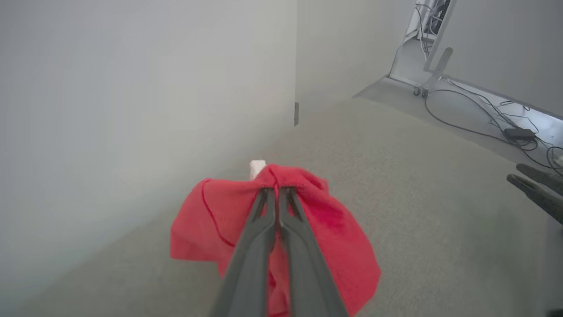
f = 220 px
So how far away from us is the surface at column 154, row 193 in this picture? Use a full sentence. From where the picture was taken, the surface at column 154, row 193 is about 45.5 centimeters away.
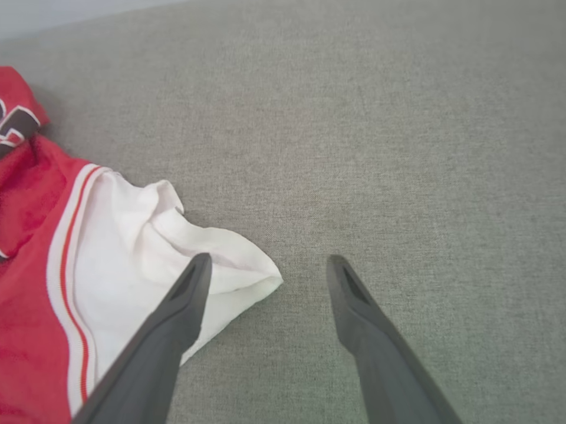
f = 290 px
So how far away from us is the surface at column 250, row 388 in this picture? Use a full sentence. From where the picture was taken, the surface at column 250, row 388 is about 14.6 centimeters away.
